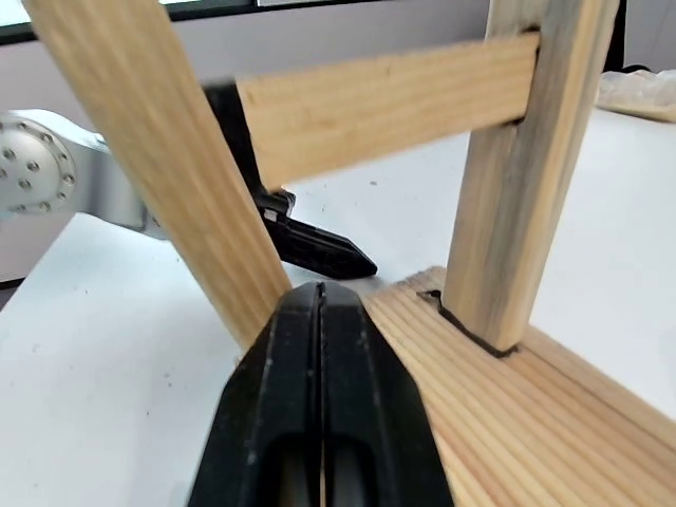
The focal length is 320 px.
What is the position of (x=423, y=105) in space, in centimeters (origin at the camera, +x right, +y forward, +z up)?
(2.8, 9.7, 5.0)

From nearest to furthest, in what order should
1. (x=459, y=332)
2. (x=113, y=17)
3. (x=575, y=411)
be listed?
(x=113, y=17) → (x=575, y=411) → (x=459, y=332)

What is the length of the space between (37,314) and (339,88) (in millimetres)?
268

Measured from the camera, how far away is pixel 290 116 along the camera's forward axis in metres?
0.088

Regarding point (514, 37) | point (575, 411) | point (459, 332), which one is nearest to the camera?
point (514, 37)

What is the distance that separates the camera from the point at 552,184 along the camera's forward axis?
11.3 cm

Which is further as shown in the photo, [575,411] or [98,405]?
[98,405]

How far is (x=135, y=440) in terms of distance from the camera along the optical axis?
15.0 centimetres

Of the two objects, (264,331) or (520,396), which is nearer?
(264,331)

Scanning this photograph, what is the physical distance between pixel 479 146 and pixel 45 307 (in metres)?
0.298

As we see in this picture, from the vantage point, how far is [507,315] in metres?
0.141

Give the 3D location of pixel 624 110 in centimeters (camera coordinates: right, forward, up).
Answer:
(46.3, 49.6, 25.3)

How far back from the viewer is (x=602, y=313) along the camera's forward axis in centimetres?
18.7

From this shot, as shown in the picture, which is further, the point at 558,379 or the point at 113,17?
the point at 558,379

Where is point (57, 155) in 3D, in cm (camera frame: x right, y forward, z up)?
(-16.2, 19.1, 6.9)

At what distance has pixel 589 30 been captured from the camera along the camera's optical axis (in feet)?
0.297

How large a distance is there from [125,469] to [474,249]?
182 mm

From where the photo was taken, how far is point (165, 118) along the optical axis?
7.7cm

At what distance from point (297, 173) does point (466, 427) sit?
0.373 ft

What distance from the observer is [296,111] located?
88 mm

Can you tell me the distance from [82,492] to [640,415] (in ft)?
0.744

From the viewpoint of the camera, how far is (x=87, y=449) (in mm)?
148
